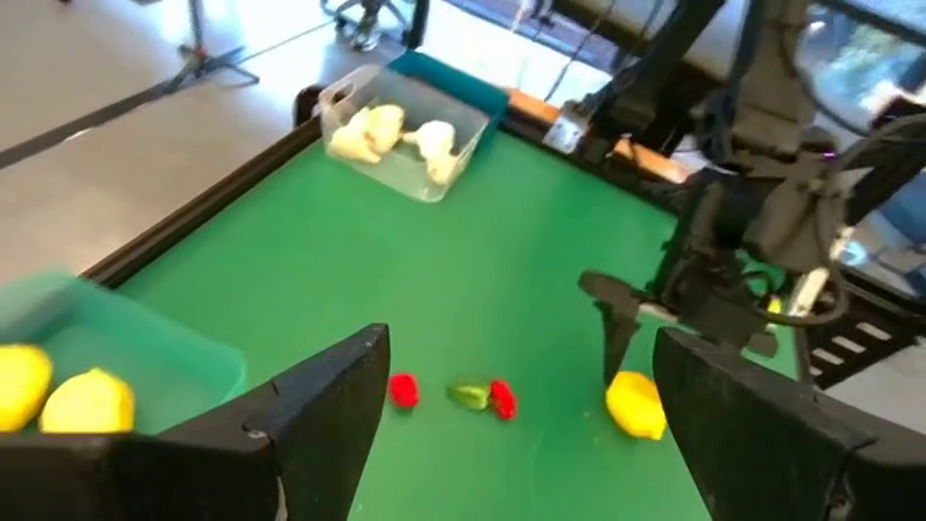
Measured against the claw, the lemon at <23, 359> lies left.
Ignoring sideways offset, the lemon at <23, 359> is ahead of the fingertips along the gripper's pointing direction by 194 millimeters.
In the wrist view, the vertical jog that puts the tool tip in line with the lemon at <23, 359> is 123 millimeters down.
